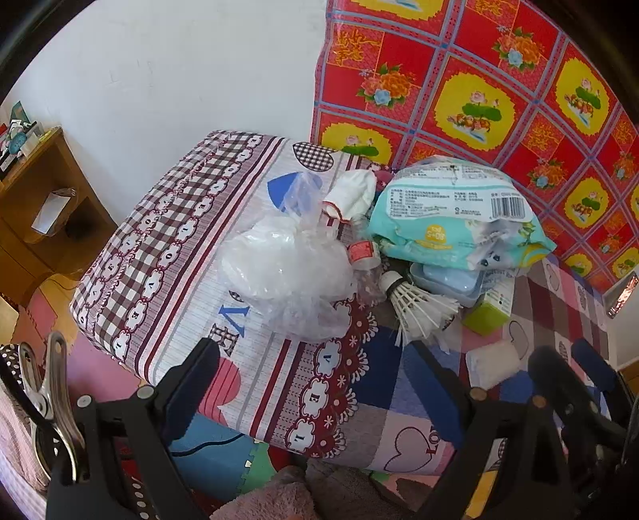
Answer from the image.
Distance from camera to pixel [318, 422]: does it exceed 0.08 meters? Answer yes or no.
yes
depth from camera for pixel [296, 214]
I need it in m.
0.290 meters
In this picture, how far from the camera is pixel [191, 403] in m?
0.078 meters
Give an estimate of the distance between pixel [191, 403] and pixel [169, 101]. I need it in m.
0.528 meters
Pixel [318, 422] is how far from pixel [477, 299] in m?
0.188 meters
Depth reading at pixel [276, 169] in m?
0.330 meters
